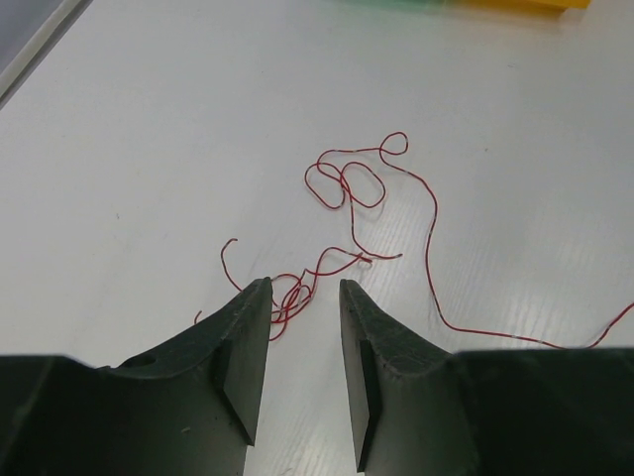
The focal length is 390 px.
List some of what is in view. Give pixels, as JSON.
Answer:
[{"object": "red cable", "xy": [348, 183]}]

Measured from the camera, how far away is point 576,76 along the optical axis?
0.326 metres

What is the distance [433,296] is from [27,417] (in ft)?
0.865

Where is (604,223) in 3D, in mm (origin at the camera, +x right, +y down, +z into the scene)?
(207, -14, 278)

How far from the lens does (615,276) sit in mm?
264

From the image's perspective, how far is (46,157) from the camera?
0.363 metres

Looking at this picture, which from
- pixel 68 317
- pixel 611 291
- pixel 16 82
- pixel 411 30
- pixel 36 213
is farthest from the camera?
pixel 16 82

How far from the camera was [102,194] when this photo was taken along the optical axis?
1.113 ft

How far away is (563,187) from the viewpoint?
29.2cm

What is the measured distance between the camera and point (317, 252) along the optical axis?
29.6cm

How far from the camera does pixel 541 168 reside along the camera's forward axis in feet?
0.982

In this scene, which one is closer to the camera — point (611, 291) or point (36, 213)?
point (611, 291)

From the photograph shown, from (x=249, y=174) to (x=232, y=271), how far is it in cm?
8.6

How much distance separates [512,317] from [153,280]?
0.267 metres

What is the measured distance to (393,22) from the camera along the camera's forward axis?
37.2cm

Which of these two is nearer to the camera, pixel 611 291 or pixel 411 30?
pixel 611 291

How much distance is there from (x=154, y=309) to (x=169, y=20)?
314mm

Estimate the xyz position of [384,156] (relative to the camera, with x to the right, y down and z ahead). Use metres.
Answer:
(0.054, -0.072, 0.320)
